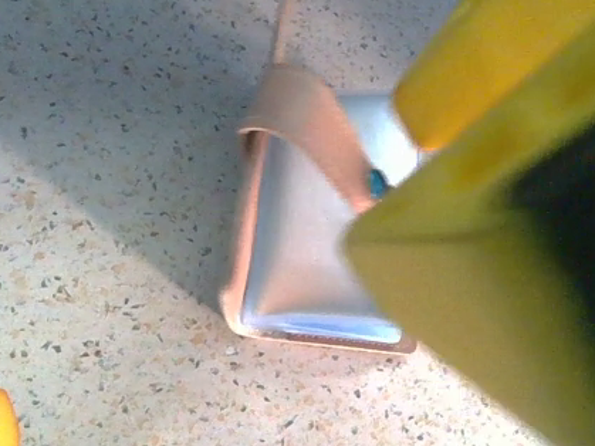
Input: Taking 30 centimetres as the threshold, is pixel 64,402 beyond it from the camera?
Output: No
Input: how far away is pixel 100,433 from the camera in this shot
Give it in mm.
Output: 176 millimetres
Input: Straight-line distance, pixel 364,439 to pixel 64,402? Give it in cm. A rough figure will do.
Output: 12 centimetres
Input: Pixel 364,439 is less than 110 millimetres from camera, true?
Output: No
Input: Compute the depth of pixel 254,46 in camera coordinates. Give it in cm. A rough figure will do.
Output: 25 centimetres
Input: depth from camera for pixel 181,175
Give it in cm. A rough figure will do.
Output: 21 centimetres
